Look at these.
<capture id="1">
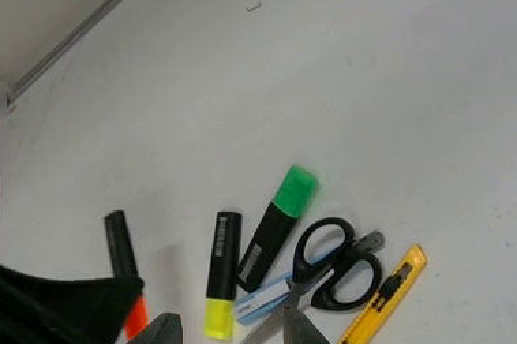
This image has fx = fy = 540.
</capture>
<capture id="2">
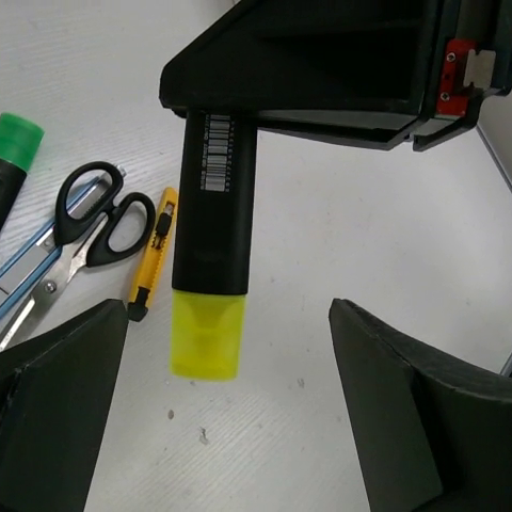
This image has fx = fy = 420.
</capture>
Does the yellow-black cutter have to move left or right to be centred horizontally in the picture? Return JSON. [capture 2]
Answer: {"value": "right"}
